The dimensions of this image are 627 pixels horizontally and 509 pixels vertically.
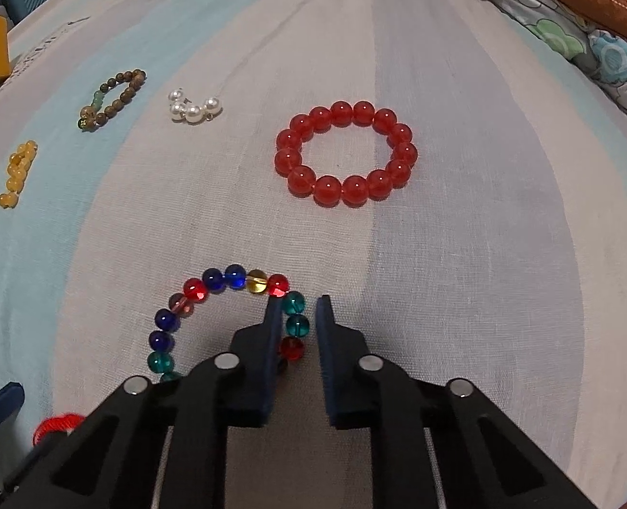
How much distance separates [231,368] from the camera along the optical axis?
0.244 feet

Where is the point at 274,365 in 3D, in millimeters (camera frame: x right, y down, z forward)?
(-11, 33, 82)

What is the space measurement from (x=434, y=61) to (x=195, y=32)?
0.23 m

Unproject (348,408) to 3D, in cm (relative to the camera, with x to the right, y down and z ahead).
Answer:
(0.9, 3.9, 6.7)

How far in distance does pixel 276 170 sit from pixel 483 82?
0.739 feet

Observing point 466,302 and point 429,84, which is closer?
point 466,302

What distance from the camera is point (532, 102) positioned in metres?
0.21

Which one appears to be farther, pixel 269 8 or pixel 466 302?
pixel 269 8

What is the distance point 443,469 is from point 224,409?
0.188 ft

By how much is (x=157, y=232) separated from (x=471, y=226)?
0.16 m

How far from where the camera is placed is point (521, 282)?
134mm

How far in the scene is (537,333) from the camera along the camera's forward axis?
0.12 meters

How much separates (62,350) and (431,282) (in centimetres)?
18.5

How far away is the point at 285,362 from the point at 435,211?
0.10 metres

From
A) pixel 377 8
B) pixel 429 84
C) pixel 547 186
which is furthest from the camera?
pixel 377 8

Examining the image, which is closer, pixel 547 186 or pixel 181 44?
pixel 547 186

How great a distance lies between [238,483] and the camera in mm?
92

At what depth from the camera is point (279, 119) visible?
0.16m

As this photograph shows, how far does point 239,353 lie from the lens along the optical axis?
0.280ft

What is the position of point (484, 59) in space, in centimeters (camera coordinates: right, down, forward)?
(19.9, -21.7, 23.9)

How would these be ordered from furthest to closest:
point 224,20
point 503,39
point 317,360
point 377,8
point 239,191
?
1. point 503,39
2. point 377,8
3. point 224,20
4. point 239,191
5. point 317,360

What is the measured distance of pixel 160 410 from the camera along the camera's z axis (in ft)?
0.21

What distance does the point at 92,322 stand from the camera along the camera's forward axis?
0.11 m
